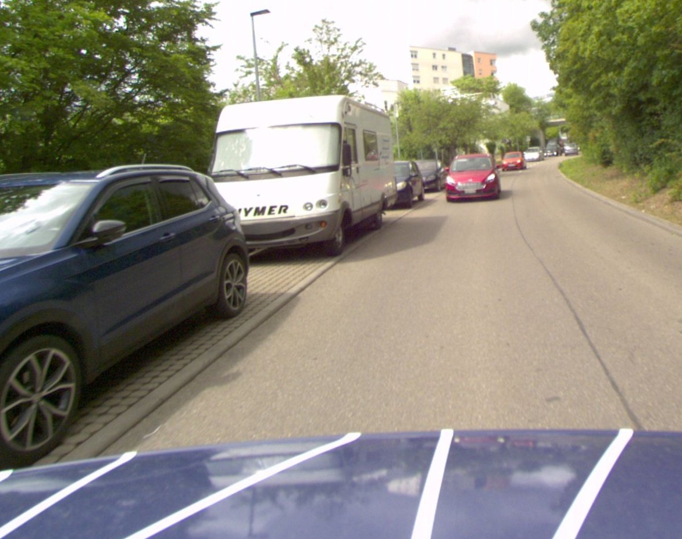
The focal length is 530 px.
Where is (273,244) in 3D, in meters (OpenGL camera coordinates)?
(-0.92, 0.41, -8.32)

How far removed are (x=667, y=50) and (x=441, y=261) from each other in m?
7.14

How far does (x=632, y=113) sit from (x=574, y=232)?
6.91m

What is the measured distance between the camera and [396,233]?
12274mm

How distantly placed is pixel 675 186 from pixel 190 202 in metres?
10.8

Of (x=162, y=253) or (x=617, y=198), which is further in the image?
(x=617, y=198)

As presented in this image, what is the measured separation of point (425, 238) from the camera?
1130 cm

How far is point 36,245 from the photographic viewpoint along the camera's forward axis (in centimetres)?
510

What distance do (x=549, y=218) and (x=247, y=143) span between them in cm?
760

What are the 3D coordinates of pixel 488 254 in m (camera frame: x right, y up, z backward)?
(2.53, 0.22, -8.82)

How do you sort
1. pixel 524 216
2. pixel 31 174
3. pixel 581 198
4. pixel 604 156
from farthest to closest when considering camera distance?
pixel 604 156 > pixel 581 198 > pixel 524 216 > pixel 31 174

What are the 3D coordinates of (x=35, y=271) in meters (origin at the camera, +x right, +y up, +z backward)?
(-1.82, 0.03, -3.79)

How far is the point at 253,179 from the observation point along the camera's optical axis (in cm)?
852

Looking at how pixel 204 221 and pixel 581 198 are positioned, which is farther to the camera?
pixel 581 198

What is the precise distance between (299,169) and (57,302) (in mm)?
5241

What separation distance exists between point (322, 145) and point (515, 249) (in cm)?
379

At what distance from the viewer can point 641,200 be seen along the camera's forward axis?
11874 mm

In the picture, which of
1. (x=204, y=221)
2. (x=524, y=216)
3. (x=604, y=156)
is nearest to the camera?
(x=204, y=221)

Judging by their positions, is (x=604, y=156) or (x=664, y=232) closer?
(x=664, y=232)

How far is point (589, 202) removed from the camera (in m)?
15.0

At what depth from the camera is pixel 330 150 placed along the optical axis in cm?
861

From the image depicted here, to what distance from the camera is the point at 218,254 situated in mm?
5578

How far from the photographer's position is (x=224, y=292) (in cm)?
570
